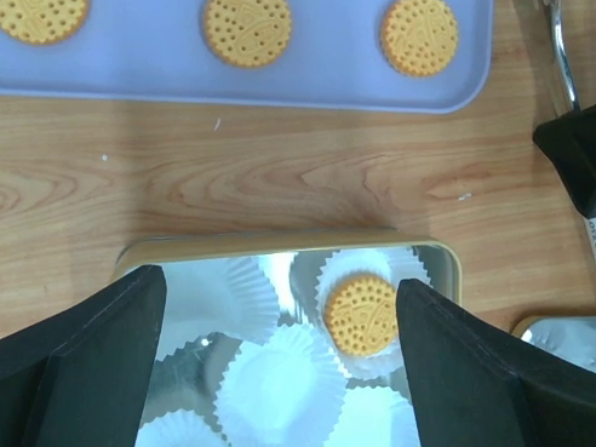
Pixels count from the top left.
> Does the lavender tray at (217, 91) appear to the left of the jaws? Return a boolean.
true
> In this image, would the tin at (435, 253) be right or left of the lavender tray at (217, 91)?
right
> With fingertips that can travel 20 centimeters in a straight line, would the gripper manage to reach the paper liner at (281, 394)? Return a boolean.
true
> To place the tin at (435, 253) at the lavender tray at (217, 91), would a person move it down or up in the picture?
up
